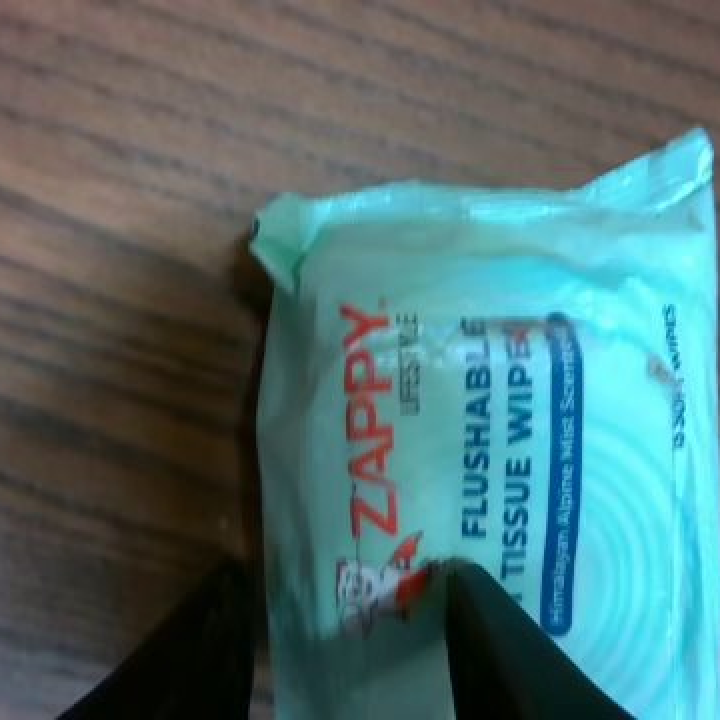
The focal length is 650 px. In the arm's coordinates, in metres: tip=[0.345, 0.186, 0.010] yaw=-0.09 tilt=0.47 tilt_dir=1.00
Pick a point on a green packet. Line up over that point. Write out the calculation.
Green packet: pixel (489, 387)
Going straight down, the gripper lands at: (354, 595)
Error right in the image: about 0.014 m
Error up in the image: about 0.031 m
Image right, in the arm's axes = (cos(yaw), sin(yaw)) = (cos(-0.09), sin(-0.09)) = (0.996, -0.090)
Image up, in the arm's axes = (-sin(yaw), cos(yaw)) = (0.090, 0.996)
Move = error right * image right + error up * image up = 0.014 * (0.996, -0.090) + 0.031 * (0.090, 0.996) = (0.017, 0.030) m
New position = tip + move = (0.345, 0.186) + (0.017, 0.030) = (0.362, 0.216) m
Length of the move = sqrt(0.017^2 + 0.030^2) = 0.034 m
Lined up before moving (within 0.02 m)? 0.034 >= 0.02, so no
